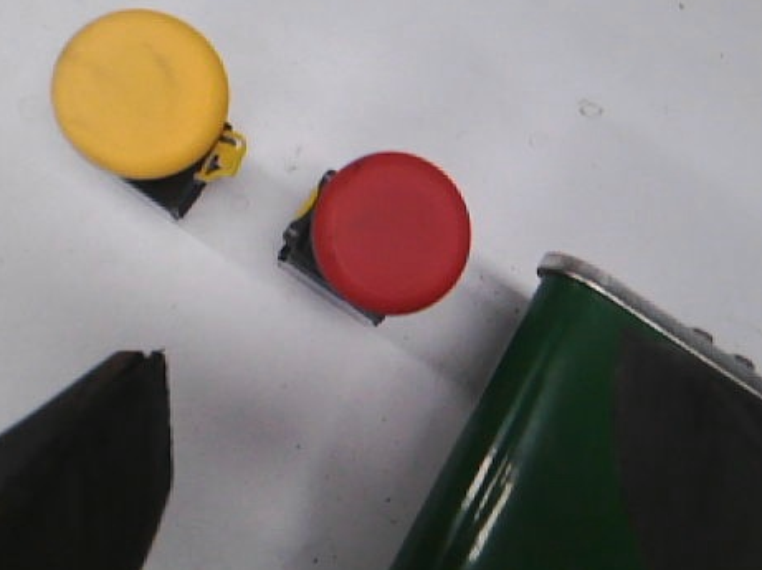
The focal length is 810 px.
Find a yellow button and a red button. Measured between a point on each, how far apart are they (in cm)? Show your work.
Yellow button: at (139, 93), depth ≈ 18.5 cm
Red button: at (390, 230), depth ≈ 19.3 cm
Offset across the image ≈ 6.5 cm
Depth offset = 19.3 - 18.5 = 0.8 cm
Distance = √(offset across the image² + depth offset²) = √(6.5² + 0.8²) = 6.5 cm
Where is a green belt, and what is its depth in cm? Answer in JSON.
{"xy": [556, 516], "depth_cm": 19.6}
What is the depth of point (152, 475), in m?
0.112
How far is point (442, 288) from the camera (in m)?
0.194
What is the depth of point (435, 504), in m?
0.197
